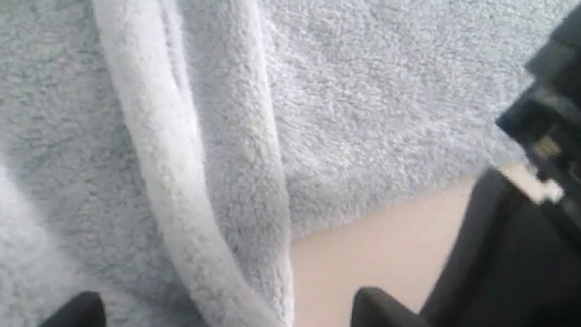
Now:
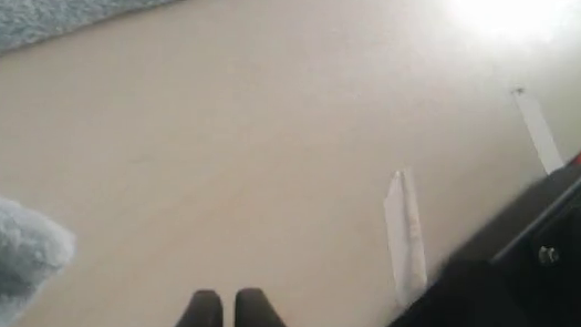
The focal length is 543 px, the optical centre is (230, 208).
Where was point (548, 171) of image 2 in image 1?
out of view
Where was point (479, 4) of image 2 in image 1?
out of view
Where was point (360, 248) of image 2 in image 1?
out of view
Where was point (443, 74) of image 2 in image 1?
out of view
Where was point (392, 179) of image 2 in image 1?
out of view
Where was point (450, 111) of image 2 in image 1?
out of view
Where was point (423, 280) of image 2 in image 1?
out of view
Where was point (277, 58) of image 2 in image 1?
out of view
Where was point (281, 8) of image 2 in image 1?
out of view
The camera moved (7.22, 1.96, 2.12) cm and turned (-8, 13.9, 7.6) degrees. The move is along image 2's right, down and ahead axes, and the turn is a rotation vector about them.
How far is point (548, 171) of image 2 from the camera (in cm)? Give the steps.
In image 1: out of view, so can't triangulate
Estimated depth ≈ 31.0 cm
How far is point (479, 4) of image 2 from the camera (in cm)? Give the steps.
In image 1: out of view, so can't triangulate
Estimated depth ≈ 30.0 cm
